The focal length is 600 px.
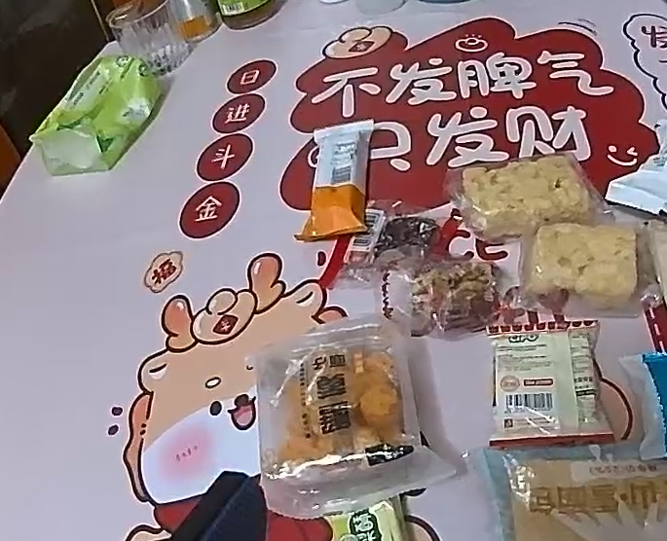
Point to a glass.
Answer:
(150, 33)

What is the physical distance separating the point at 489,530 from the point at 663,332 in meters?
0.170

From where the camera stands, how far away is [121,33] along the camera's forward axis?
67.1 cm

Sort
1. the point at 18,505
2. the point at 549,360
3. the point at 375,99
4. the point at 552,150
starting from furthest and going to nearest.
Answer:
the point at 375,99, the point at 552,150, the point at 18,505, the point at 549,360

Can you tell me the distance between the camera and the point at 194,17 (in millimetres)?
717

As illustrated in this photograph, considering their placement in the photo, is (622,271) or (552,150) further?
(552,150)

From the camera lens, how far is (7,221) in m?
0.602

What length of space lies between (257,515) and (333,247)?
1.124ft

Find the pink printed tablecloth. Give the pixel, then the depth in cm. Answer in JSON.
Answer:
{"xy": [18, 335], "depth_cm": 48.5}

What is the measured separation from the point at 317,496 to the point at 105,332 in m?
0.246

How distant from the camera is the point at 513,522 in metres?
0.276

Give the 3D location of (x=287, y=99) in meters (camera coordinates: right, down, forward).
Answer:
(-0.052, -0.171, 0.592)

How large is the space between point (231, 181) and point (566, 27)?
1.268 feet

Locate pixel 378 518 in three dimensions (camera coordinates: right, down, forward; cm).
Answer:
(1.9, 13.0, 29.9)

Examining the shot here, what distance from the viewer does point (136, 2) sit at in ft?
2.262

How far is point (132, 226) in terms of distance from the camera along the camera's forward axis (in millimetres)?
527

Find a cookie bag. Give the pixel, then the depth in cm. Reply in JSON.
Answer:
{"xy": [340, 408], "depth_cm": 31.5}

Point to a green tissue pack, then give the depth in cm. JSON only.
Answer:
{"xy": [101, 116], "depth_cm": 60.6}

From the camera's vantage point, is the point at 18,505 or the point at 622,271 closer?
the point at 622,271

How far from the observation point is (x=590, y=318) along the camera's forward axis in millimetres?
356

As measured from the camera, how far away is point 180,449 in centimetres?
37.5
